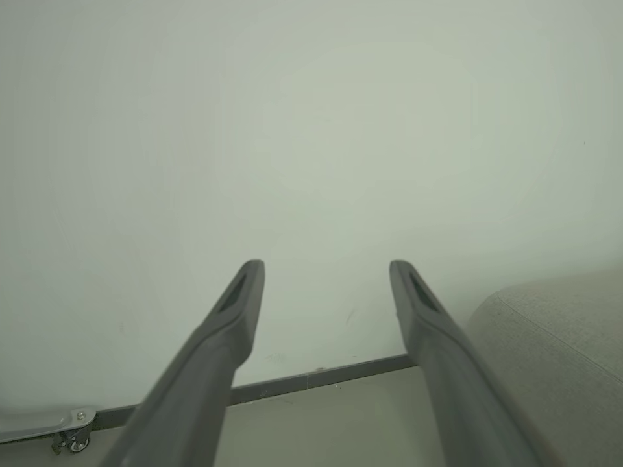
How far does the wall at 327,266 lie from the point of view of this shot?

I'd estimate 68.2cm.

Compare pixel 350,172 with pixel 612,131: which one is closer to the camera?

It looks like pixel 350,172 is nearer.

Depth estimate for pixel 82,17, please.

The camera is 47.8cm from pixel 82,17.

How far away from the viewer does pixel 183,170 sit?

Maybe 56.5cm.

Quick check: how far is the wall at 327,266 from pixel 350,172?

Estimated: 20.4cm.

